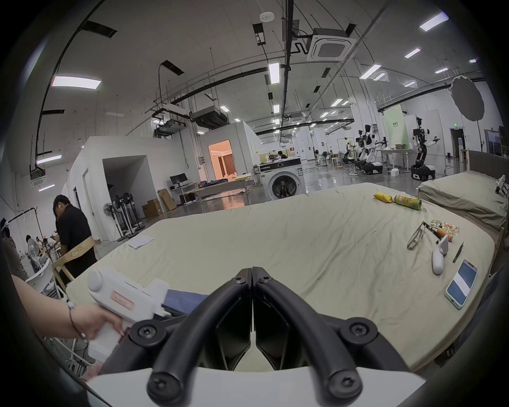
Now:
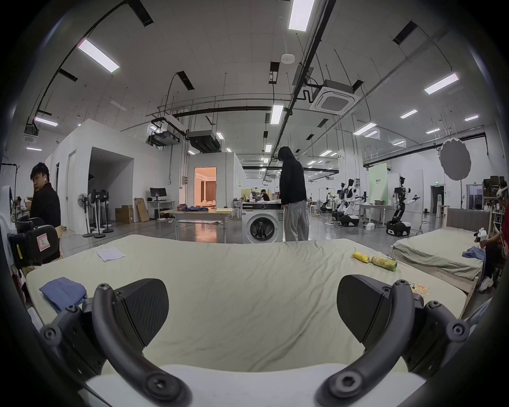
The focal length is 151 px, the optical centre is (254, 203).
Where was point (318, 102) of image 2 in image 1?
[313, 51]
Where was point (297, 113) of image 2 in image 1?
[296, 67]
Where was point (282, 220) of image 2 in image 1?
[302, 174]
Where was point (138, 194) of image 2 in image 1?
[160, 186]
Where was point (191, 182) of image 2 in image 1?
[208, 160]
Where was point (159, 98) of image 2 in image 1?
[152, 92]
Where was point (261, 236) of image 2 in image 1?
[285, 195]
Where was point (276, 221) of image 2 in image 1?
[296, 177]
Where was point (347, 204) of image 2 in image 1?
[368, 151]
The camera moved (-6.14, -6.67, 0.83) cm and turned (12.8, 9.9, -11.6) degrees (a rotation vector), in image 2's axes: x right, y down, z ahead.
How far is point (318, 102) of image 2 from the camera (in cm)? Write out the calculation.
In image 1: (313, 51)
Lens distortion: too large to triangulate
Estimated depth ≈ 297.5 cm
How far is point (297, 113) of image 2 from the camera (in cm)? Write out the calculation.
In image 1: (296, 67)
Lens distortion: too large to triangulate
Estimated depth ≈ 669.2 cm
